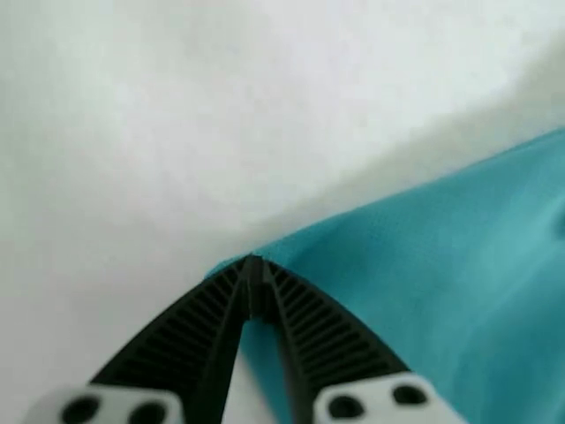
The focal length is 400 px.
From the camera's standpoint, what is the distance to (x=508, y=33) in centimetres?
12.0

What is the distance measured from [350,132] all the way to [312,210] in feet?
0.093

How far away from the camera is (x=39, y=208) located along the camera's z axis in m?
0.139

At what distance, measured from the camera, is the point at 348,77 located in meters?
0.125

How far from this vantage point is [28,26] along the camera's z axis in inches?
4.98

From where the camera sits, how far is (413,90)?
12.5cm

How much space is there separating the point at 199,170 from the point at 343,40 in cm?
6.2

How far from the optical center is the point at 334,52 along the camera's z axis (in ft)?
0.407

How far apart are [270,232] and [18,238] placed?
3.51 inches

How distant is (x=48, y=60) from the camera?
0.422ft

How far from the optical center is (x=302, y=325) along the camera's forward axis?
3.81 inches

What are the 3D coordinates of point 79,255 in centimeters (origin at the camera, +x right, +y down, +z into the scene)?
(-7.1, 1.5, 14.1)

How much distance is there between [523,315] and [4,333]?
0.613ft

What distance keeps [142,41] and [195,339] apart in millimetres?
93

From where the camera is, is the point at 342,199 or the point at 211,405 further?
the point at 342,199

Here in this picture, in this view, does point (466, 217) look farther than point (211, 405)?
Yes

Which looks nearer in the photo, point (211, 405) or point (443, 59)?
point (211, 405)

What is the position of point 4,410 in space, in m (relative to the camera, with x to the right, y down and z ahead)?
(-0.109, 0.078, 0.156)

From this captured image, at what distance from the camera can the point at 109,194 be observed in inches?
5.38

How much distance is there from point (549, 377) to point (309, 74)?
5.18 inches

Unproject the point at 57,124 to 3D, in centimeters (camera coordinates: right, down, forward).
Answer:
(-7.4, -2.9, 13.3)
